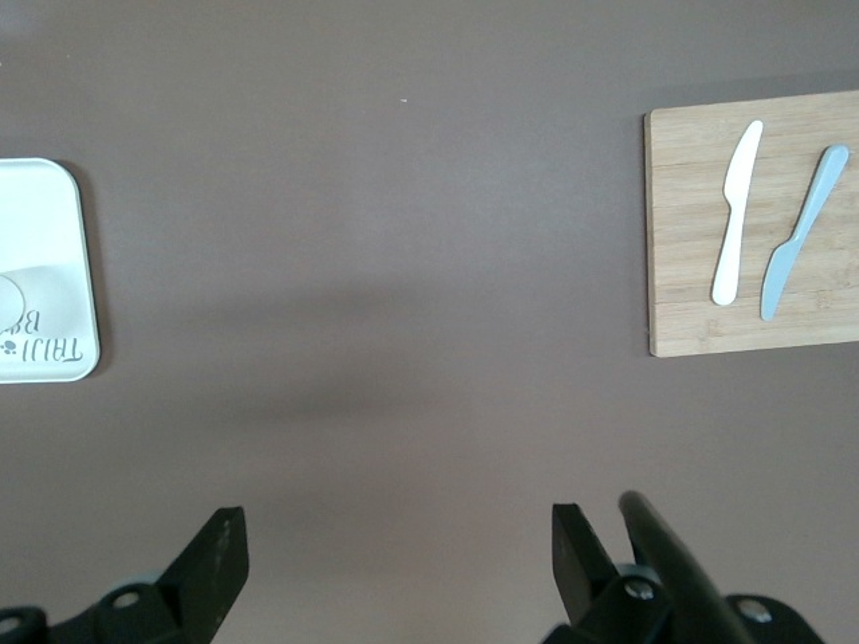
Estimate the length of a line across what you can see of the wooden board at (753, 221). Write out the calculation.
Actual size ≈ 23.6 cm
Edges: (751, 102), (757, 347)
Apparent size = √((757 - 751)² + (347 - 102)²) = 245 px
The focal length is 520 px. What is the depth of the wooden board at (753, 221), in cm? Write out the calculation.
Distance = focal length · actual size / apparent size = 520 · 23.6 / 245 = 50.1 cm
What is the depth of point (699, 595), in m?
0.11
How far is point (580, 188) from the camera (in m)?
0.51
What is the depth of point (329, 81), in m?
0.49
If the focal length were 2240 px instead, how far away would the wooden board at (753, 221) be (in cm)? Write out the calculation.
Distance = focal length · actual size / apparent size = 2240 · 23.6 / 245 = 215.8 cm
